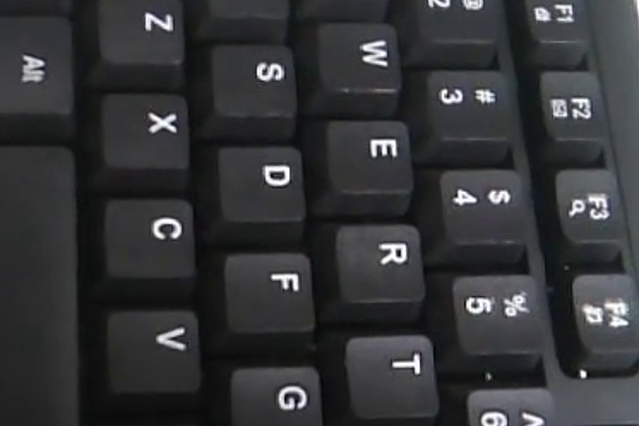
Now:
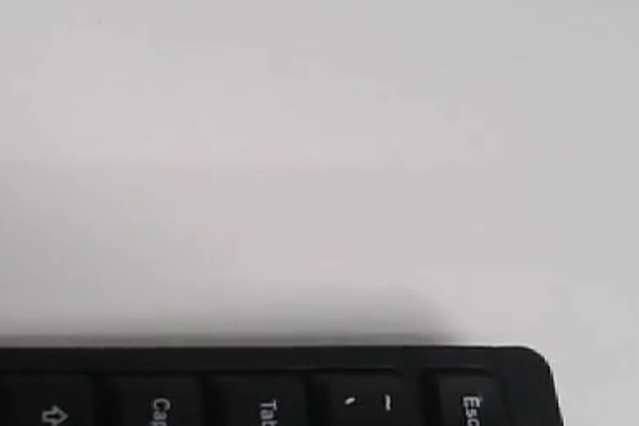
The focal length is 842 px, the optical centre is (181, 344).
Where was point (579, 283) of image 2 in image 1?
out of view
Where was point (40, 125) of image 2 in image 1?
out of view
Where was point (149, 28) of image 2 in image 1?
out of view
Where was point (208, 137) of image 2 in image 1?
out of view
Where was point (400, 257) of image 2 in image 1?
out of view
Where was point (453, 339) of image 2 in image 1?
out of view
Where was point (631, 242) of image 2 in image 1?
out of view
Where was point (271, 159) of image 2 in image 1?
out of view
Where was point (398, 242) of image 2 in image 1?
out of view
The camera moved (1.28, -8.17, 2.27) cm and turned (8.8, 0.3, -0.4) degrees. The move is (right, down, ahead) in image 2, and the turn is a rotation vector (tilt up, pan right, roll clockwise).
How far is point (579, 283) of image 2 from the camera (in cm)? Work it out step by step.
Match in image 1: out of view, so can't triangulate
Depth ~ 19.1 cm
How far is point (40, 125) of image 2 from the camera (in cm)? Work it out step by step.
Match in image 1: out of view, so can't triangulate
Depth ~ 18.8 cm
